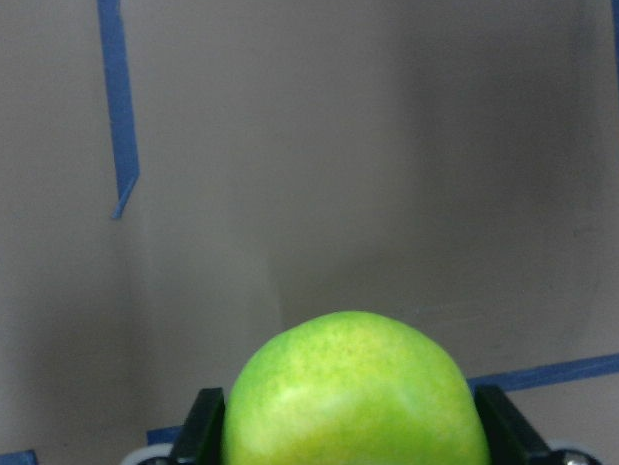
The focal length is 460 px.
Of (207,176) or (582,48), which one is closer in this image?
(207,176)

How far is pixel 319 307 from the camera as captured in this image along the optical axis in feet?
0.696

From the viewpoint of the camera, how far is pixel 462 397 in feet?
0.503

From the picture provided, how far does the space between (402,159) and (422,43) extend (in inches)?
2.14

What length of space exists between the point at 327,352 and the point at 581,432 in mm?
161

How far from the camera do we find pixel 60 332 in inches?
7.82

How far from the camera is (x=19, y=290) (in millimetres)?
196

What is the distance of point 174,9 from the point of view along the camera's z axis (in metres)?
0.201

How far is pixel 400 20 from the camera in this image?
0.701 feet

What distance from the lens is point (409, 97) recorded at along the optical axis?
215mm

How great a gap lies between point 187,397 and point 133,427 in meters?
0.026

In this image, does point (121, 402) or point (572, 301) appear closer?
point (121, 402)

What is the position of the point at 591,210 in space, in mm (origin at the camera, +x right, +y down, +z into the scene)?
(139, -11, 228)

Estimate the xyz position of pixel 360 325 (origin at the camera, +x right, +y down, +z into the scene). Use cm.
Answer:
(1.8, 3.3, 16.5)

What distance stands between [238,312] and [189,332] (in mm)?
23

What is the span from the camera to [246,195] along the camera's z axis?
0.679ft

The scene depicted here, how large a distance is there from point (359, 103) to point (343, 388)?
12.7cm

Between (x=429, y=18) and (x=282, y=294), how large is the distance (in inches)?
5.68

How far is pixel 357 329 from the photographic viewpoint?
0.163 meters

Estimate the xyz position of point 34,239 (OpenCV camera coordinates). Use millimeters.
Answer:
(-117, 3, 197)

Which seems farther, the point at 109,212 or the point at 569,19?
the point at 569,19
